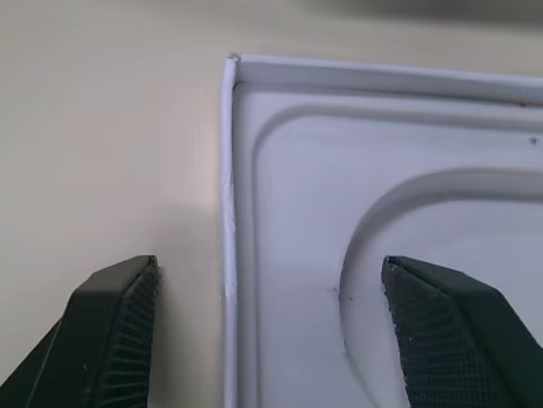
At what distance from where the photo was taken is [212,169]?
0.347 feet

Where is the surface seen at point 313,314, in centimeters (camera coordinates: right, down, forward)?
(0.7, 2.0, 9.8)

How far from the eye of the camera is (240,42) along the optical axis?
0.389 feet

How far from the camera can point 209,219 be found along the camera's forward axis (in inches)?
4.01

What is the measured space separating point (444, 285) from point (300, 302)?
27 millimetres

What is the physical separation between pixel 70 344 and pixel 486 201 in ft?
0.305

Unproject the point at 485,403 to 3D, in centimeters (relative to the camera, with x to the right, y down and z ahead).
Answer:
(2.7, 2.5, 6.9)

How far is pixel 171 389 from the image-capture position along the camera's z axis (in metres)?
0.088

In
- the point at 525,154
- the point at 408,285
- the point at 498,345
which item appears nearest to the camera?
the point at 498,345

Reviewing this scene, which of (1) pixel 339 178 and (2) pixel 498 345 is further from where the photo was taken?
(1) pixel 339 178

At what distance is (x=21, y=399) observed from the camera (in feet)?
0.196

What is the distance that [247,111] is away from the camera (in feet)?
0.369

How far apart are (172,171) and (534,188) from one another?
0.260 feet

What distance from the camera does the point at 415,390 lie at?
88 millimetres

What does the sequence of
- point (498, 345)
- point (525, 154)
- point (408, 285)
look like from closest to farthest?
point (498, 345) → point (408, 285) → point (525, 154)

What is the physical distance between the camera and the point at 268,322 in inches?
3.80

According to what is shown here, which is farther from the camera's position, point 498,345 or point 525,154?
point 525,154

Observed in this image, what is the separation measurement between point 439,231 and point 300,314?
3.8cm

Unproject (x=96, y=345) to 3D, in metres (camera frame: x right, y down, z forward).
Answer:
(-0.022, 0.018, 0.065)

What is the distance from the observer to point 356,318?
10.4cm

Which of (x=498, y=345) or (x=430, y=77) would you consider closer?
(x=498, y=345)
